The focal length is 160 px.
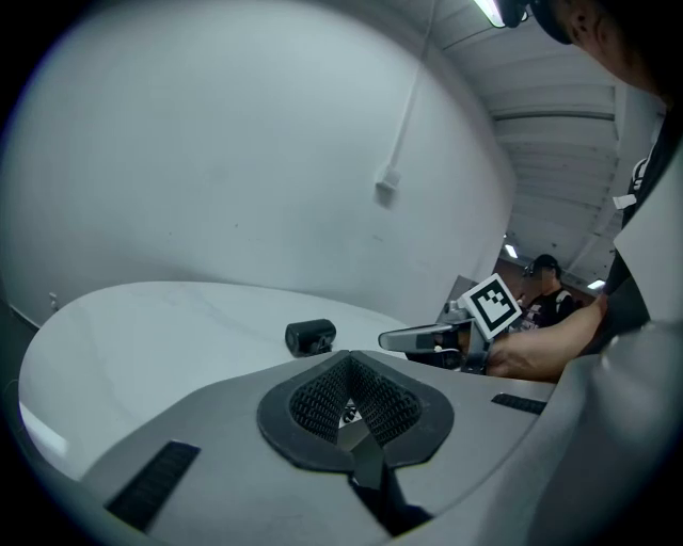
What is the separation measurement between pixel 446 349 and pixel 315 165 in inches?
26.04

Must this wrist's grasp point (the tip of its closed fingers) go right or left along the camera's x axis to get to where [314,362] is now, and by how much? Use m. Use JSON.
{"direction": "left", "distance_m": 0.026}

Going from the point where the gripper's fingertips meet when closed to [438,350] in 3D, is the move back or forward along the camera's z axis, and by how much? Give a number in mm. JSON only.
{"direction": "forward", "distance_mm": 66}

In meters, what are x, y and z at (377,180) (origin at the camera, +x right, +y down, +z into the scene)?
(0.147, -0.402, 0.642)

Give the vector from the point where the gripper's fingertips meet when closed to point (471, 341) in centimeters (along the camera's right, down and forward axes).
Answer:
(14.3, 2.9, 4.3)

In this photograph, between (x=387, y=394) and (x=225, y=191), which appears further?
(x=225, y=191)

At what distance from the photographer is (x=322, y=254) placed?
2.212 feet

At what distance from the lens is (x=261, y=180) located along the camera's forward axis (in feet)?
1.59

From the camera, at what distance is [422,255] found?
36.52 inches

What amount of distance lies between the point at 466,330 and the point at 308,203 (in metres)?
0.60

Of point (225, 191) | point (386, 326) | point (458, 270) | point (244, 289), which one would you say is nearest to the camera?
point (225, 191)

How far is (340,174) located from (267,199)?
0.30m

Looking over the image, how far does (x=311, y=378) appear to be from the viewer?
2.85 inches

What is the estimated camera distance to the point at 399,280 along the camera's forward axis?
3.023ft

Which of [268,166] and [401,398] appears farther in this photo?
[268,166]

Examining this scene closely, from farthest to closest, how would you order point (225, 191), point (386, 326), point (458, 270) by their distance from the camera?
point (458, 270), point (386, 326), point (225, 191)

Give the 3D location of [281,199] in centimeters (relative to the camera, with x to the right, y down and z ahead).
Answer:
(-22.7, -26.4, 53.5)

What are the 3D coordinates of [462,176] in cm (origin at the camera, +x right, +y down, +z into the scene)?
(81.6, -66.0, 86.0)

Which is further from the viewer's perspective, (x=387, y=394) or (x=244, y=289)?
(x=244, y=289)

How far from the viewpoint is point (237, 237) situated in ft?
1.69

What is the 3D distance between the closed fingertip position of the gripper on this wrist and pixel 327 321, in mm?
329

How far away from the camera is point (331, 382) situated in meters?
0.08

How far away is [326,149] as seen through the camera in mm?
526

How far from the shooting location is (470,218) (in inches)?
41.02

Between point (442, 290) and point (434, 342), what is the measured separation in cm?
121.5

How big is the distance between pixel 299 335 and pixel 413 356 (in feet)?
0.81

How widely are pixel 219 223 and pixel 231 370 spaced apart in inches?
18.86
